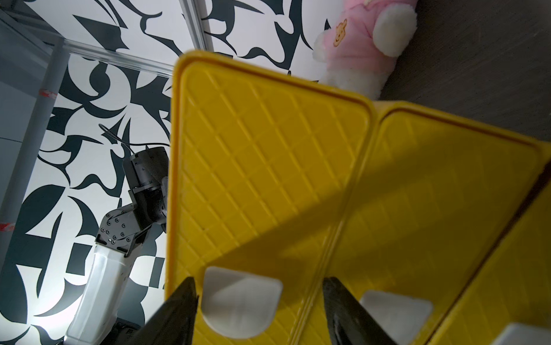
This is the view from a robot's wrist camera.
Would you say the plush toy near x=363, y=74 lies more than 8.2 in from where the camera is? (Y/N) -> Y
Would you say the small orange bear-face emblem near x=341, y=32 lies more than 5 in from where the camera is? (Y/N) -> Y
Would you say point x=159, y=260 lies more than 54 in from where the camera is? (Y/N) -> N
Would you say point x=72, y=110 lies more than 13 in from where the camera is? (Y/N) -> Y
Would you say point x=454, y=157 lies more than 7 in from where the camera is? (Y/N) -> N
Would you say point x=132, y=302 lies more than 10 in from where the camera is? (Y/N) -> Y
